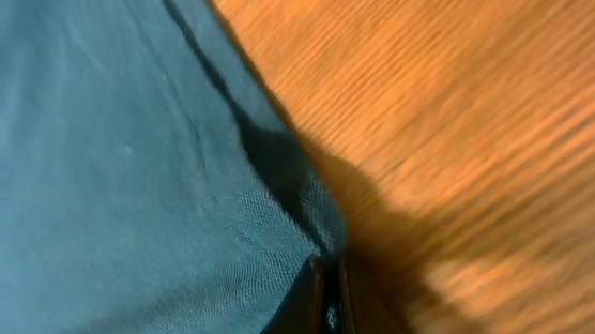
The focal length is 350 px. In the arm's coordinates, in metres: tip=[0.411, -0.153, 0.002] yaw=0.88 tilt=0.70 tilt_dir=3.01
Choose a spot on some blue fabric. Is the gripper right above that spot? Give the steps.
Blue fabric: at (169, 214)
Going straight down, the gripper lands at: (347, 266)
Gap right in the image ≈ -0.066 m
Gap up in the image ≈ 0.013 m
Image right, in the arm's axes = (cos(yaw), sin(yaw)) = (cos(0.88), sin(0.88)) = (0.637, 0.771)
Image up, in the arm's axes = (-sin(yaw), cos(yaw)) = (-0.771, 0.637)
Move = gap right × image right + gap up × image up = -0.066 × (0.637, 0.771) + 0.013 × (-0.771, 0.637) = (-0.052, -0.043) m
New position = tip + move = (0.411, -0.153) + (-0.052, -0.043) = (0.359, -0.196) m
Distance to move = √((-0.052)² + (-0.043)²) = 0.067 m
Lined up (within 0.02 m)? 0.067 ≥ 0.02, so no
